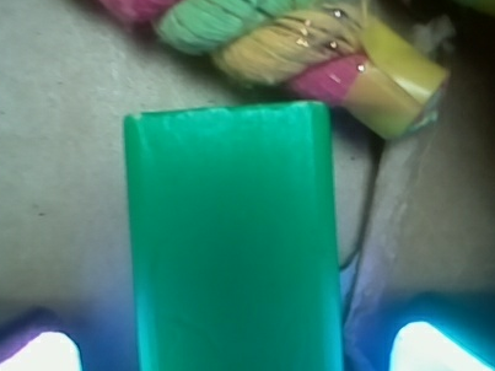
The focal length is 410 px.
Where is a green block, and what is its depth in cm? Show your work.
Location: (230, 184)
Edge pixels: (135, 301), (338, 290)
Size in pixels = √((338 - 135)² + (301 - 290)²) = 203 px
Physical size ≈ 2.8 cm
Distance from the camera = focal length × physical size / size in pixels = 410 × 2.8 / 203 = 5.7 cm
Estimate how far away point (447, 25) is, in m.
0.063
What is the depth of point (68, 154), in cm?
6.8
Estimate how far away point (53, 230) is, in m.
0.068
